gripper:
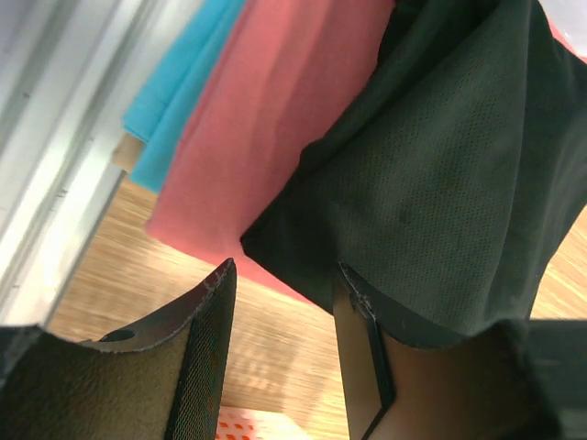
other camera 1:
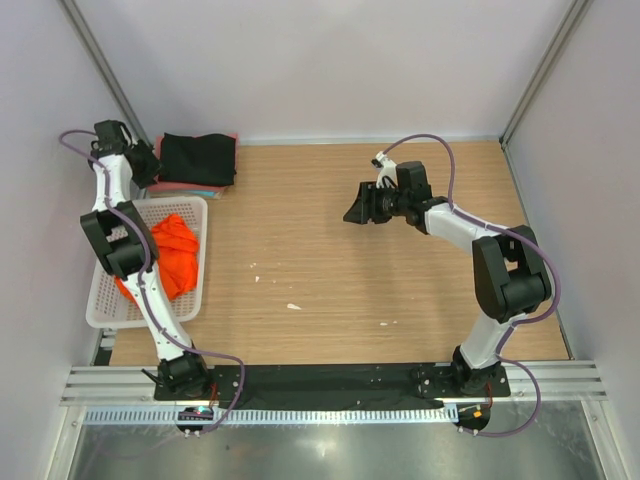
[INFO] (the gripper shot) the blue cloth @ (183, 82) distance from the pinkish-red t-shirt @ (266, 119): 0.047 m
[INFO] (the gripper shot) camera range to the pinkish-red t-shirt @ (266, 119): 0.153 m
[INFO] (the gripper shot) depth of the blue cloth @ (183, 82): 0.166 m
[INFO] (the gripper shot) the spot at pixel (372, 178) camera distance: 0.147 m
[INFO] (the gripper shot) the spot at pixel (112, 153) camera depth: 0.191 m
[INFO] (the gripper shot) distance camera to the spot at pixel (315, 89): 0.158 m
